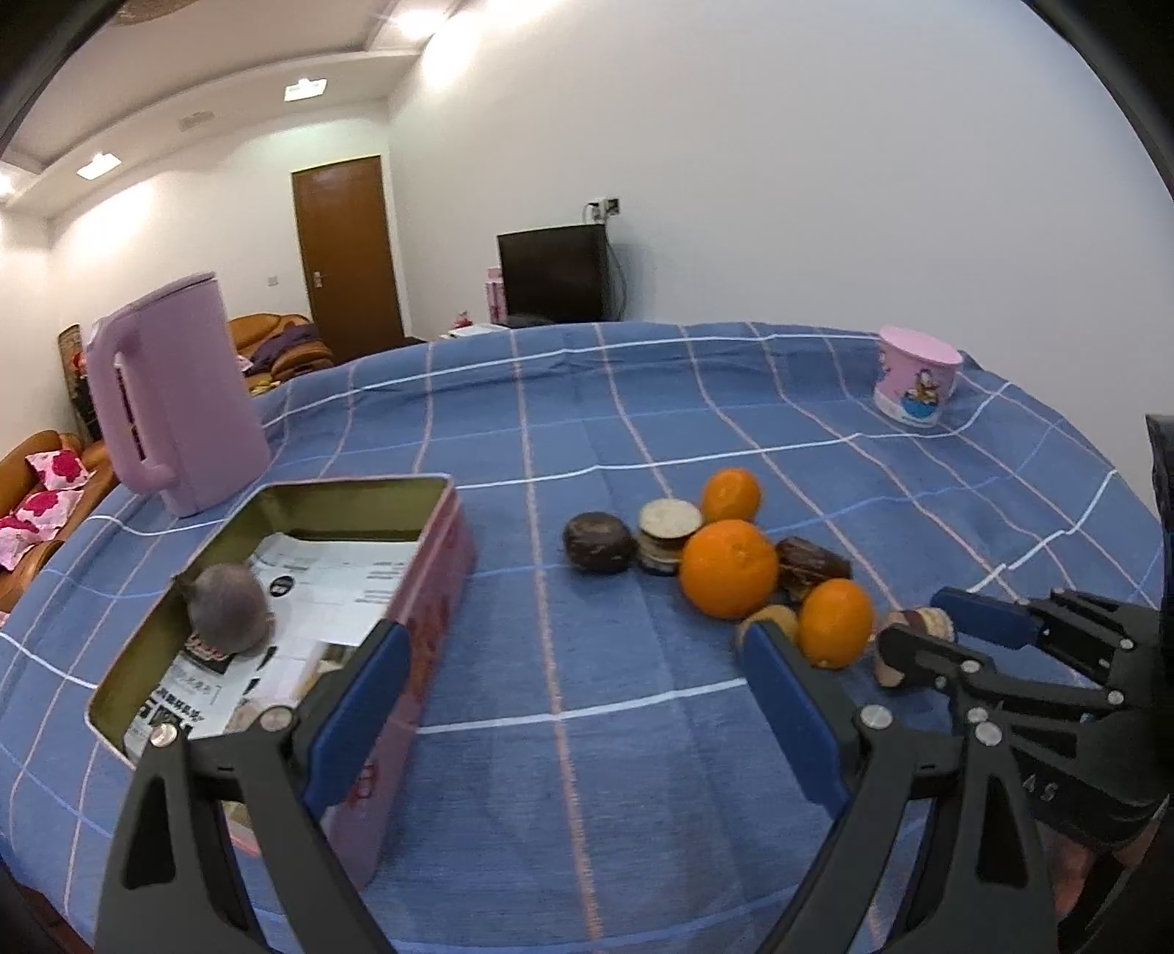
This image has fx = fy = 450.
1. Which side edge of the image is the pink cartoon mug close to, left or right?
right
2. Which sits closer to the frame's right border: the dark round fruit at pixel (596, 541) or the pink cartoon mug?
the pink cartoon mug
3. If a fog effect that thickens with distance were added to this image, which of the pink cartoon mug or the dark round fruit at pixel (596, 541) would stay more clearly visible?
the dark round fruit
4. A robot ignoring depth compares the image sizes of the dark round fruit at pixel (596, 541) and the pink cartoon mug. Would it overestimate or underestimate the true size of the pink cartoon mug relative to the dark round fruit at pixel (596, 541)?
underestimate
